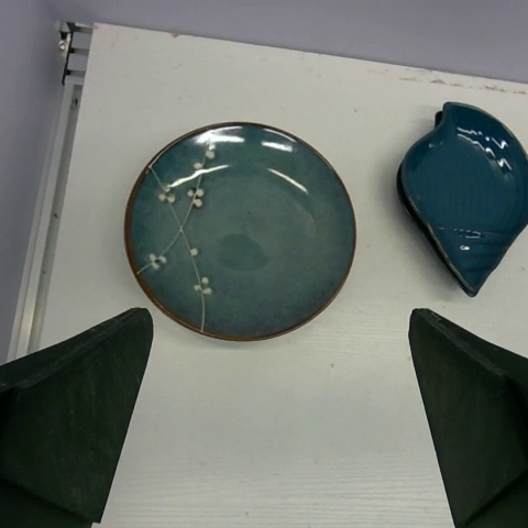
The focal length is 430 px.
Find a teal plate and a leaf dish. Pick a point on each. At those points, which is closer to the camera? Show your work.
Teal plate: at (240, 230), depth ≈ 42.3 cm
Leaf dish: at (471, 195), depth ≈ 47.1 cm
Comparison: 42.3 < 47.1
Closer to the camera: teal plate
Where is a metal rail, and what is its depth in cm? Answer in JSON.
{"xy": [45, 210], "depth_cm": 43.2}
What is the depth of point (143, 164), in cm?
45.6
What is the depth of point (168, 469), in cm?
39.3
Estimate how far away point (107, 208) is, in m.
0.439
